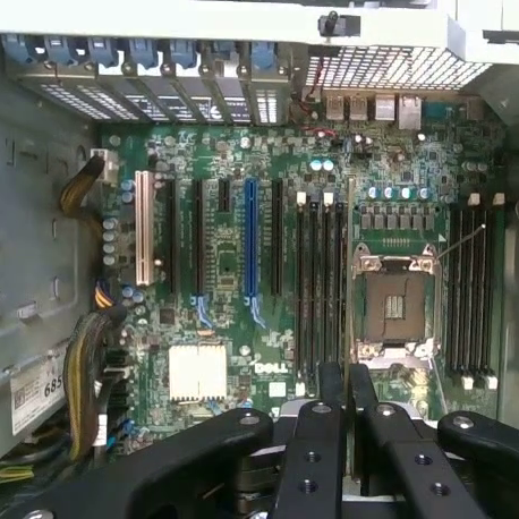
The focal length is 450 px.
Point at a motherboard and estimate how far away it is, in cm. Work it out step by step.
Pixel: (269, 253)
Edge pixels: (101, 287), (501, 262)
Apparent size = sqrt((501 - 101)^2 + (287 - 262)^2) = 401 px
Real size: about 31.5 cm
Depth = focal length * real size / apparent size = 450 * 31.5 / 401 = 35.3 cm
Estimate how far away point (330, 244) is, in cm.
35.5
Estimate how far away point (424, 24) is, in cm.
20.3
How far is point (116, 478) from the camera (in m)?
0.080
